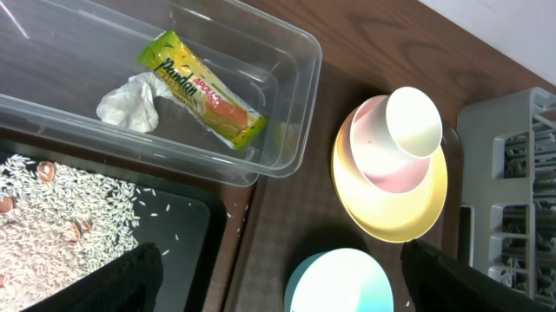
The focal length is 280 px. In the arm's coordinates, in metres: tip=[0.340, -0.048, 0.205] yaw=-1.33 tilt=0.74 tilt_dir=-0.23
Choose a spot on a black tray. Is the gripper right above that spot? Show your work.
Black tray: at (194, 220)
Going straight down, the gripper lands at: (199, 225)
Error right in the picture ≈ -0.006 m
Error up in the picture ≈ 0.005 m
Picture right, in the arm's axes = (cos(yaw), sin(yaw)) = (cos(-1.33), sin(-1.33)) = (0.238, -0.971)
Picture up, in the arm's axes = (-sin(yaw), cos(yaw)) = (0.971, 0.238)
Move = error right × picture right + error up × picture up = -0.006 × (0.238, -0.971) + 0.005 × (0.971, 0.238) = (0.003, 0.007) m
New position = tip + move = (0.340, -0.048) + (0.003, 0.007) = (0.343, -0.041) m
Distance to move = √(0.003² + 0.007²) = 0.008 m
Lined up (within 0.02 m)? 0.008 < 0.02, so yes
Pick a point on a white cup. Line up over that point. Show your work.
White cup: at (396, 138)
Going straight down, the gripper lands at: (199, 225)
Error right in the picture ≈ 0.182 m
Error up in the picture ≈ 0.090 m
Picture right, in the arm's axes = (cos(yaw), sin(yaw)) = (cos(-1.33), sin(-1.33)) = (0.238, -0.971)
Picture up, in the arm's axes = (-sin(yaw), cos(yaw)) = (0.971, 0.238)
Move = error right × picture right + error up × picture up = 0.182 × (0.238, -0.971) + 0.090 × (0.971, 0.238) = (0.131, -0.155) m
New position = tip + move = (0.340, -0.048) + (0.131, -0.155) = (0.471, -0.203) m
Distance to move = √(0.131² + (-0.155)²) = 0.203 m
Lined up before the move (within 0.02 m)? 0.203 ≥ 0.02, so no
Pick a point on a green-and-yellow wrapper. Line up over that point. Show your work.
Green-and-yellow wrapper: at (222, 112)
Going straight down, the gripper lands at: (199, 225)
Error right in the picture ≈ 0.014 m
Error up in the picture ≈ 0.117 m
Picture right, in the arm's axes = (cos(yaw), sin(yaw)) = (cos(-1.33), sin(-1.33)) = (0.238, -0.971)
Picture up, in the arm's axes = (-sin(yaw), cos(yaw)) = (0.971, 0.238)
Move = error right × picture right + error up × picture up = 0.014 × (0.238, -0.971) + 0.117 × (0.971, 0.238) = (0.117, 0.014) m
New position = tip + move = (0.340, -0.048) + (0.117, 0.014) = (0.457, -0.034) m
Distance to move = √(0.117² + 0.014²) = 0.118 m
Lined up before the move (within 0.02 m)? 0.118 ≥ 0.02, so no
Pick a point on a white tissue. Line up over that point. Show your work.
White tissue: at (126, 109)
Going straight down, the gripper lands at: (199, 225)
Error right in the picture ≈ -0.074 m
Error up in the picture ≈ 0.102 m
Picture right, in the arm's axes = (cos(yaw), sin(yaw)) = (cos(-1.33), sin(-1.33)) = (0.238, -0.971)
Picture up, in the arm's axes = (-sin(yaw), cos(yaw)) = (0.971, 0.238)
Move = error right × picture right + error up × picture up = -0.074 × (0.238, -0.971) + 0.102 × (0.971, 0.238) = (0.081, 0.096) m
New position = tip + move = (0.340, -0.048) + (0.081, 0.096) = (0.421, 0.048) m
Distance to move = √(0.081² + 0.096²) = 0.126 m
Lined up before the move (within 0.02 m)? 0.126 ≥ 0.02, so no
